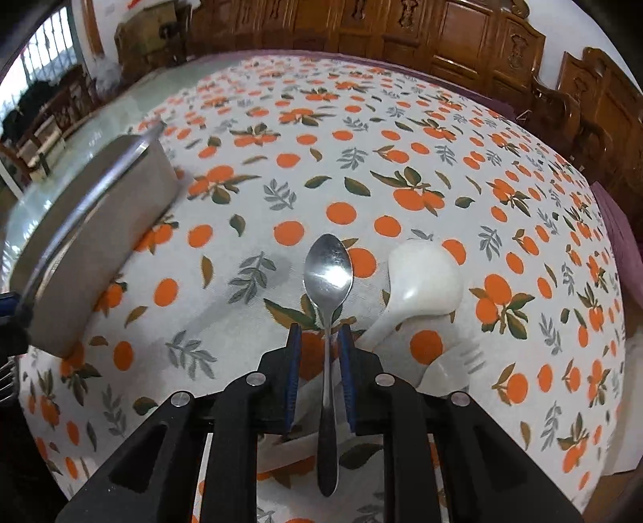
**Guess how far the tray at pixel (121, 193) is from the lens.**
I'd estimate 0.130 meters.

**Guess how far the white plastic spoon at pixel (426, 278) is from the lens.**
I'd estimate 0.129 meters.

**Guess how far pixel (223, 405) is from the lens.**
I'd estimate 0.064 meters.

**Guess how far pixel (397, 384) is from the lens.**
I'd estimate 0.077 meters.

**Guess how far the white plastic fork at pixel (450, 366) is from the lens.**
I'd estimate 0.121 meters.

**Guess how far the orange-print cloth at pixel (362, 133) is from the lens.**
I'd estimate 0.230 meters.

